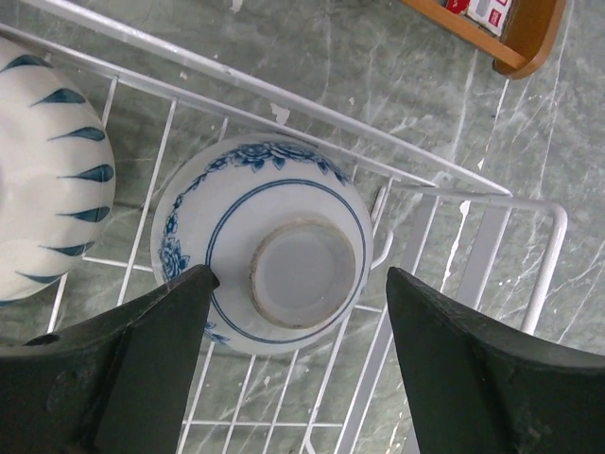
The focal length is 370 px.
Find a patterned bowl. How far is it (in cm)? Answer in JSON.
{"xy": [259, 208], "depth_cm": 13.9}
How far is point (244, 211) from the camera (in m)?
0.139
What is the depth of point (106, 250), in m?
0.218
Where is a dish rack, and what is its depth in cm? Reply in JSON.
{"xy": [101, 24], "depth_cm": 10.8}
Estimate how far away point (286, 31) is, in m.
0.234
